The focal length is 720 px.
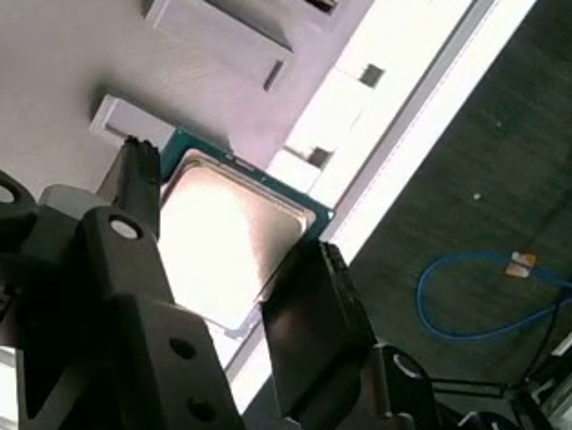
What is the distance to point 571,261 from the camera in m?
1.379

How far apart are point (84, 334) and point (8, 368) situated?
27.7 cm

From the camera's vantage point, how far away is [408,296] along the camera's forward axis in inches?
53.95

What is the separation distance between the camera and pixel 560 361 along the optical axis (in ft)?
4.283

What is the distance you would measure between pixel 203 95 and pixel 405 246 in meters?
1.065

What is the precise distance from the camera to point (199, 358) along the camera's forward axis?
88mm

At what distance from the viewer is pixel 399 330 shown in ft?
4.588

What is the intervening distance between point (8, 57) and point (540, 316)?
130.9cm

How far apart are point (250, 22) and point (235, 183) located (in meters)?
0.150

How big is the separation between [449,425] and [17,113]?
23.1 cm

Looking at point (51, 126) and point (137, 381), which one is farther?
point (51, 126)

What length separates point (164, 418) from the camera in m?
0.075

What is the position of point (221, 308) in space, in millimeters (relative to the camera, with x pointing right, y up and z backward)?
(-15, -21, -160)

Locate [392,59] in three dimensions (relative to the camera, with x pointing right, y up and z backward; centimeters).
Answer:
(4.2, 6.3, -30.9)

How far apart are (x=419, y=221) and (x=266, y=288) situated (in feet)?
3.848

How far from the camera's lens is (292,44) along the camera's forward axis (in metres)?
0.290

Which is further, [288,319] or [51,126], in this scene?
[51,126]

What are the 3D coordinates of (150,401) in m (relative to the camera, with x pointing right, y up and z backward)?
(-0.015, -0.020, -0.077)

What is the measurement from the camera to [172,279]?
0.506ft

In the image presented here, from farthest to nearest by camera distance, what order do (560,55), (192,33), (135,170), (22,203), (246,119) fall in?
1. (560,55)
2. (246,119)
3. (192,33)
4. (135,170)
5. (22,203)

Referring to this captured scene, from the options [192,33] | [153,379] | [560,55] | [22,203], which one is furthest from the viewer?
[560,55]

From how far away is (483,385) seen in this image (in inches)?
50.55

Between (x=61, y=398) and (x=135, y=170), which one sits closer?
(x=61, y=398)
